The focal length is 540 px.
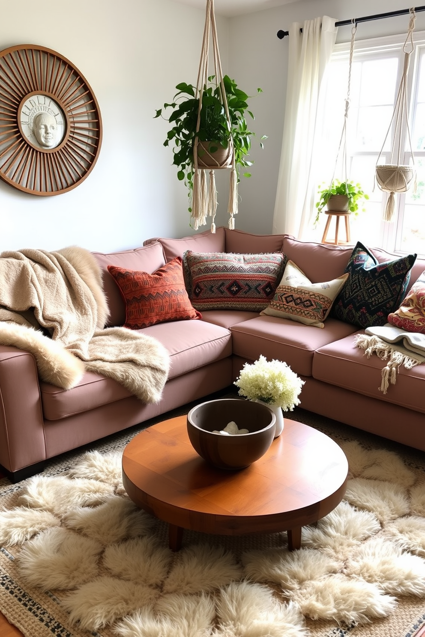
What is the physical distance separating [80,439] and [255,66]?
3261 millimetres

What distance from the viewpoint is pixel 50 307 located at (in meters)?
2.80

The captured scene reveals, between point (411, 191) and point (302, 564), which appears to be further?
point (411, 191)

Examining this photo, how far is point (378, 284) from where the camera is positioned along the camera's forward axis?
306 centimetres

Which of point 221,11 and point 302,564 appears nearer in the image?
point 302,564

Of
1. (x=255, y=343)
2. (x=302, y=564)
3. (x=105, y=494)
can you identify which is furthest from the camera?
(x=255, y=343)

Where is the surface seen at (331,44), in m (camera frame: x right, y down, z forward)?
(0.82, -1.88, 3.72)

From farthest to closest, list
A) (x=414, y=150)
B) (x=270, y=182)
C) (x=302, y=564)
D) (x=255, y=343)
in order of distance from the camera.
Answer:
(x=270, y=182), (x=414, y=150), (x=255, y=343), (x=302, y=564)

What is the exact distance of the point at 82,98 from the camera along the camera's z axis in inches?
134

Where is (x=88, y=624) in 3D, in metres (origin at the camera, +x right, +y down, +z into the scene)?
(-0.37, 0.92, 1.62)

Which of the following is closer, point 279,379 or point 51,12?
point 279,379

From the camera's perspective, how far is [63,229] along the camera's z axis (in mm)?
3498

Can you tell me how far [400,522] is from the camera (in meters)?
2.09

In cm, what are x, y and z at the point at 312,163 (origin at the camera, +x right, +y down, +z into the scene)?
(72, -111, 390)

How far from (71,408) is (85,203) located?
1.69 metres

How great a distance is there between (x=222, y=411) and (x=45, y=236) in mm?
1925

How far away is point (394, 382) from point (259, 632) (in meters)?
1.33

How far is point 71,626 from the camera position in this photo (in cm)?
163

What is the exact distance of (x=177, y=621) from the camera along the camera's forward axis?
5.32 ft

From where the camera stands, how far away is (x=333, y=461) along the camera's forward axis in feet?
6.60

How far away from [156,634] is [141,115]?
3.29 m

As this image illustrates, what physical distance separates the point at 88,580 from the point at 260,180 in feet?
11.2

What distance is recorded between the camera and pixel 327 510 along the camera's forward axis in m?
1.82
